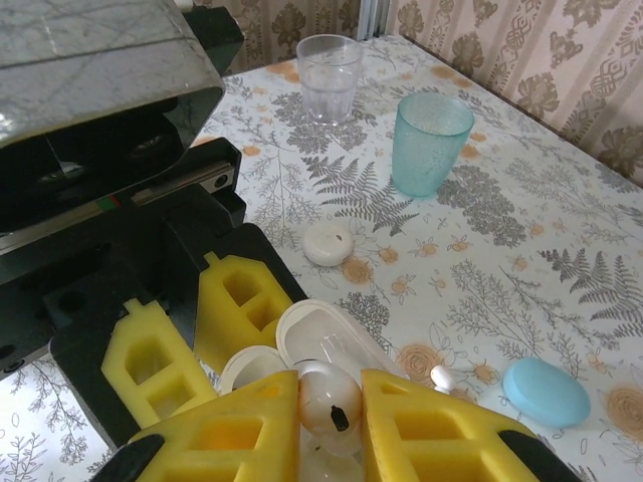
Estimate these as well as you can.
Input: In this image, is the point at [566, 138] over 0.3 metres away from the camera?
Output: Yes
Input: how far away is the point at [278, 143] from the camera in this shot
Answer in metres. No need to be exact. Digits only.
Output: 0.51
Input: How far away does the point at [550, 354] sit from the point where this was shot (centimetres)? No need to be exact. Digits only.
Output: 34
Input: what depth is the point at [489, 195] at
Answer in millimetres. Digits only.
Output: 464
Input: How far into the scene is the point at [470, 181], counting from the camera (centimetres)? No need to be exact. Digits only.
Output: 48
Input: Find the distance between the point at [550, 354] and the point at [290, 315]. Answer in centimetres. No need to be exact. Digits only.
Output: 32
